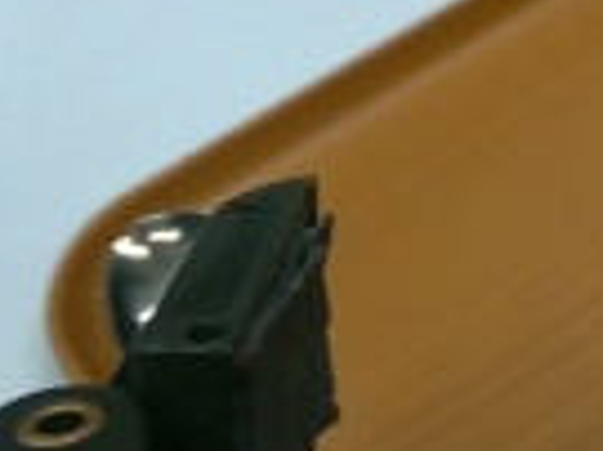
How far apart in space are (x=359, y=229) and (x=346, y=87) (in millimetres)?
45

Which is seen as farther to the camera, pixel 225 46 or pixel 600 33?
pixel 225 46

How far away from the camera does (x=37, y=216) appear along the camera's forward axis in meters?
0.264

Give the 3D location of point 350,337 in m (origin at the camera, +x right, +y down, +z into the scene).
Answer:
(0.011, 0.024, 0.212)

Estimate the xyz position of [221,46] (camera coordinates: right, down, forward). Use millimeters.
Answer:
(-23, -54, 297)

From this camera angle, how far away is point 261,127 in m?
0.249

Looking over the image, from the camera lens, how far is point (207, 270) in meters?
0.090

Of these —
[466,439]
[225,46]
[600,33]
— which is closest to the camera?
[466,439]

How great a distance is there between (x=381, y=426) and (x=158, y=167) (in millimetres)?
106

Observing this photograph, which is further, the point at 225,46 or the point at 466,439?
the point at 225,46

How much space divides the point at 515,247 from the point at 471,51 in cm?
7.1

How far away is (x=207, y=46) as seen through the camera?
11.76 inches

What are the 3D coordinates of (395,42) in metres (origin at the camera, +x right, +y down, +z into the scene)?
(0.026, -0.049, 0.258)

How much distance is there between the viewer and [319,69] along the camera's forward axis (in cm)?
28.0

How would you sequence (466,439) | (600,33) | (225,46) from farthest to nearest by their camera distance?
(225,46) > (600,33) > (466,439)

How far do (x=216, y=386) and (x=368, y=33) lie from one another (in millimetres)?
224

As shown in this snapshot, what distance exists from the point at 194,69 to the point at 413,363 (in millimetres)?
129

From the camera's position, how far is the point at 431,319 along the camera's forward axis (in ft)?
0.690

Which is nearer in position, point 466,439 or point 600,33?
point 466,439

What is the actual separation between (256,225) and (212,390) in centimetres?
2.6

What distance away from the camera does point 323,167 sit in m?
0.248

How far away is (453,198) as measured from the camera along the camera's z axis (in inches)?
9.14

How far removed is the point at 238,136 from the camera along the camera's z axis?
0.809 feet
